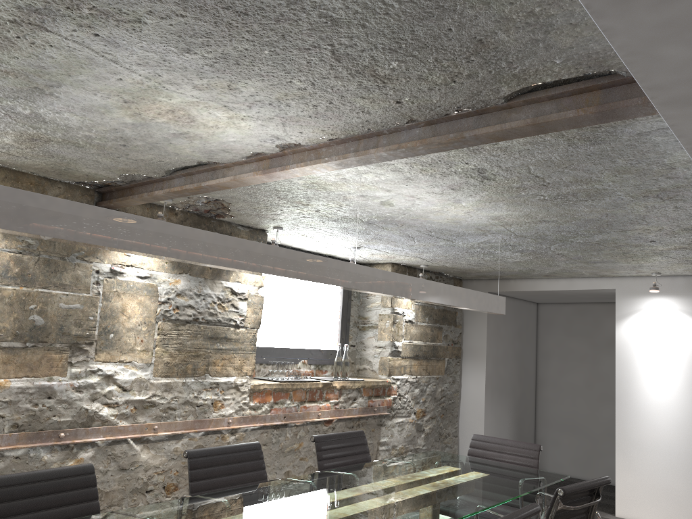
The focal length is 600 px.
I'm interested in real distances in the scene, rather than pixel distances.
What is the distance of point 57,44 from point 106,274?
1944 mm

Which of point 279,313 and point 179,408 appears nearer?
point 179,408

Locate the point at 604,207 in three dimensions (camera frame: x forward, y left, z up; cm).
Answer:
(304, -131, 27)

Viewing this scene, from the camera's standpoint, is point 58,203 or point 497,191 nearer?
point 58,203

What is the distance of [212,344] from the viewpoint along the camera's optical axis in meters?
3.93

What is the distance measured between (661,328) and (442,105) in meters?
4.37

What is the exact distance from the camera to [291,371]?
460 centimetres

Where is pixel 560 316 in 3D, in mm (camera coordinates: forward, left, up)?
(7256, -2598, -691)

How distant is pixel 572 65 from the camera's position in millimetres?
1580

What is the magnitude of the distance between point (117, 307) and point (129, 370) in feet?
1.24

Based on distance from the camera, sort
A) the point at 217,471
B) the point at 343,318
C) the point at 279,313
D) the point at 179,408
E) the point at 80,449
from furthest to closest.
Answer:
the point at 343,318 → the point at 279,313 → the point at 179,408 → the point at 80,449 → the point at 217,471

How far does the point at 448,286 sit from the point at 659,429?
318cm

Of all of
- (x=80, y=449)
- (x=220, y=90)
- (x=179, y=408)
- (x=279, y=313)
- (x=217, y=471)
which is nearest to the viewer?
(x=220, y=90)

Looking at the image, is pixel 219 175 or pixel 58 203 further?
pixel 219 175

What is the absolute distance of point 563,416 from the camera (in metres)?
7.07

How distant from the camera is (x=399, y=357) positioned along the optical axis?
5.58 m

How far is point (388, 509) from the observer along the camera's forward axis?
252cm

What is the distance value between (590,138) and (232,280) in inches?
103

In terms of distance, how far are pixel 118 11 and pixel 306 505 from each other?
1.98 metres

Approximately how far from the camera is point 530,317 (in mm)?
7269

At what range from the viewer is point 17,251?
3.01 m

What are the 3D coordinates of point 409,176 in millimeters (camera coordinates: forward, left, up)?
(2707, -288, 374)

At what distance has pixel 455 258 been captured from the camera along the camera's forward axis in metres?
5.10
